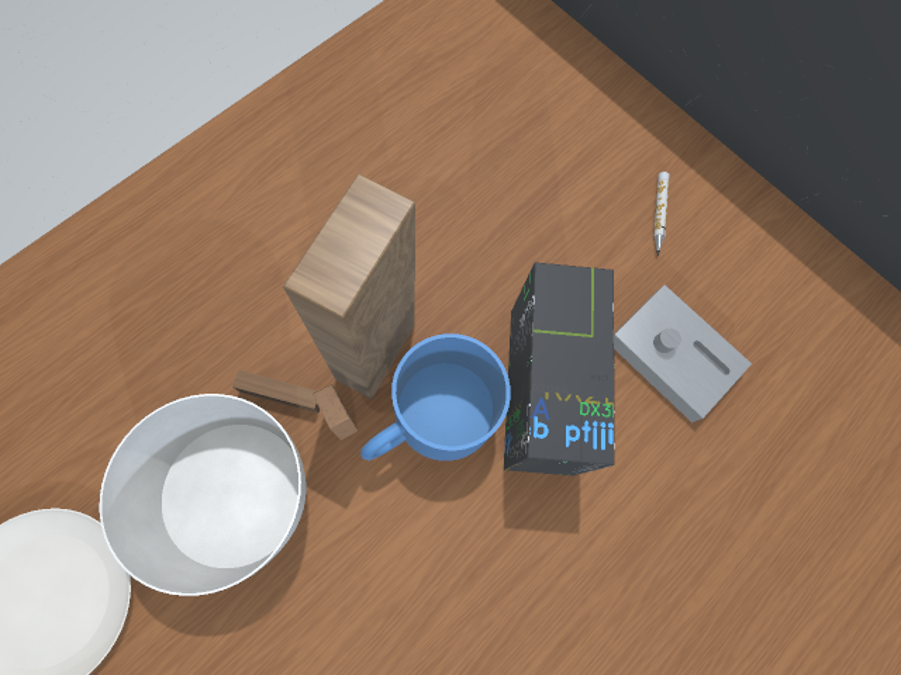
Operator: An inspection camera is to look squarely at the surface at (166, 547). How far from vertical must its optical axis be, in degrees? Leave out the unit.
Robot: 80
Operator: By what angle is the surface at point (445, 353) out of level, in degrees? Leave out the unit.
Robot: 90
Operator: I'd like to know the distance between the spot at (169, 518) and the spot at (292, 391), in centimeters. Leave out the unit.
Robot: 13.6
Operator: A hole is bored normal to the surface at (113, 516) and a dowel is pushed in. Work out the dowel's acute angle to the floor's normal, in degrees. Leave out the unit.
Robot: 86
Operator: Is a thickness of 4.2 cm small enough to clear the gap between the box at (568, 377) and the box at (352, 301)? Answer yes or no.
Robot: Yes.
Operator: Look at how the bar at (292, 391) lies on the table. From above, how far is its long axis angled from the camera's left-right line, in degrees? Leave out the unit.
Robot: 14
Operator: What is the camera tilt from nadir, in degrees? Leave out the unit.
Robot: 17
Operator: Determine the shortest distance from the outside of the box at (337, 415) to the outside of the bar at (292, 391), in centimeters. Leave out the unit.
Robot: 0.5
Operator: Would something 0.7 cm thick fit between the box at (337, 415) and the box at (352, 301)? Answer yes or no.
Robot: Yes.
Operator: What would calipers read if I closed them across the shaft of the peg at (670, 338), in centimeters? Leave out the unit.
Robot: 1.8
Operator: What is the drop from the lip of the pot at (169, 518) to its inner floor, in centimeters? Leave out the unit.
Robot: 7.5
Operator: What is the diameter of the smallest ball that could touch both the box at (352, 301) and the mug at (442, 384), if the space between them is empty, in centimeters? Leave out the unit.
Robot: 1.7
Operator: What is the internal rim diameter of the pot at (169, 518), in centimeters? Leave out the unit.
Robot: 13.1
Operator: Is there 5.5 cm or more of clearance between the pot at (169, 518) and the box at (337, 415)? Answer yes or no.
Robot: No.
